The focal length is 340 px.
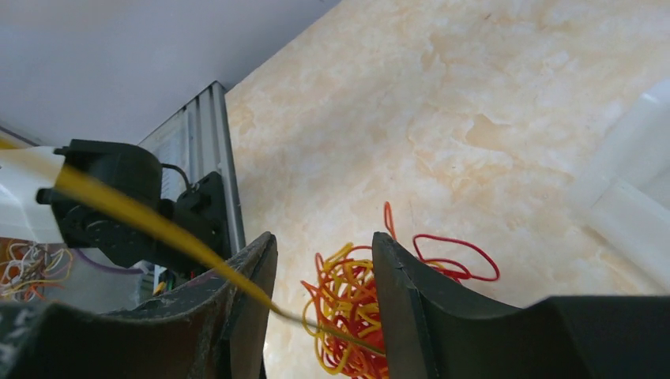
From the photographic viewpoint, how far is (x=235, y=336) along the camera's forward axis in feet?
0.271

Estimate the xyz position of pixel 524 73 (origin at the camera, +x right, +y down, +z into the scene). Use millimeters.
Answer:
(153, -95, 274)

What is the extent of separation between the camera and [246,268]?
101mm

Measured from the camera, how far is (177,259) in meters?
0.325

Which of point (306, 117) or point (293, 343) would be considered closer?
point (293, 343)

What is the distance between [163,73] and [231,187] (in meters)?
0.262

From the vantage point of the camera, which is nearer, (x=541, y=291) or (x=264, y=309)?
(x=264, y=309)

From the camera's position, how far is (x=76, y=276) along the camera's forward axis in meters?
0.486

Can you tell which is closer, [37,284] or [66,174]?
[66,174]

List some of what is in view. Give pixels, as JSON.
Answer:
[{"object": "taut yellow wire", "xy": [143, 217]}]

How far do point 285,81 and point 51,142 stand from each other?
1.370ft

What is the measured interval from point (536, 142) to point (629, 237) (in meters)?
0.098

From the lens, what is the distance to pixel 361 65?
0.387m

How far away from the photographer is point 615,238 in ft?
0.558

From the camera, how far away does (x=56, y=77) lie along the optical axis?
0.489 meters

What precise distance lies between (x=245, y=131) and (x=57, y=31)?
0.286 m

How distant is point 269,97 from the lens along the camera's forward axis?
0.458 metres

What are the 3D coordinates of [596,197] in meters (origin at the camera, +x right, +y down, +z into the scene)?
(0.134, 0.003, 0.173)
